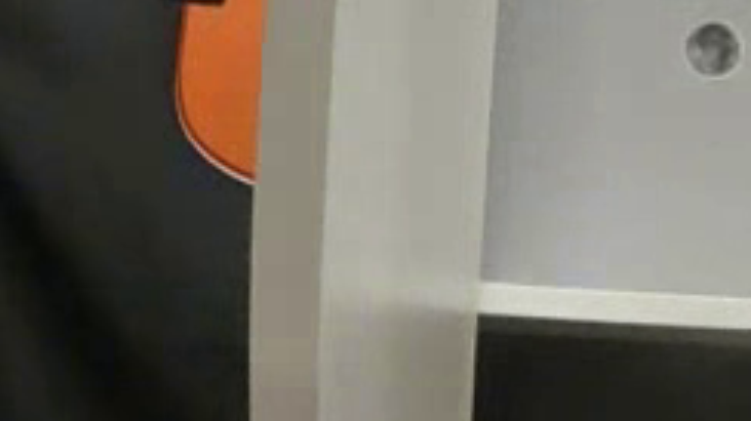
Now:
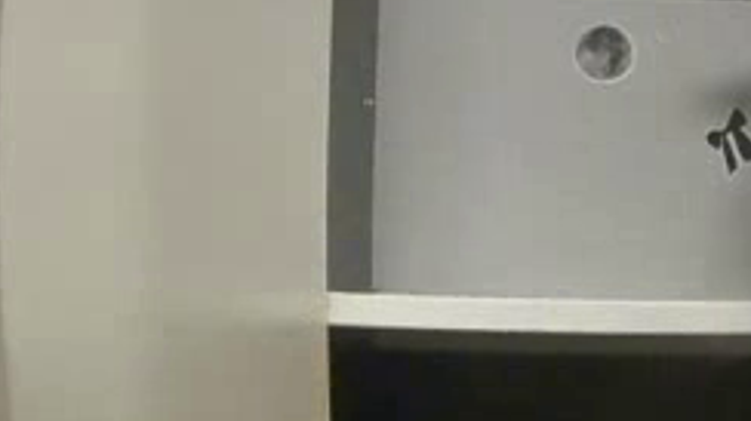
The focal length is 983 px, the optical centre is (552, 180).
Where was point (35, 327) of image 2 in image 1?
[333, 327]
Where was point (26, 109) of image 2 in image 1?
[338, 113]
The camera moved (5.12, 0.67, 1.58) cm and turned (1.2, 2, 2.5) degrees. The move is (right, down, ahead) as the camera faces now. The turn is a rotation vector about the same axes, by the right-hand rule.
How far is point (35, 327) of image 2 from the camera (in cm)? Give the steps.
Same point in image 1: (333, 327)
Lens distortion: too large to triangulate
Depth ≈ 16.7 cm
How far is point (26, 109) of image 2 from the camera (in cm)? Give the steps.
Same point in image 1: (338, 113)
Lens distortion: too large to triangulate
Depth ≈ 16.5 cm
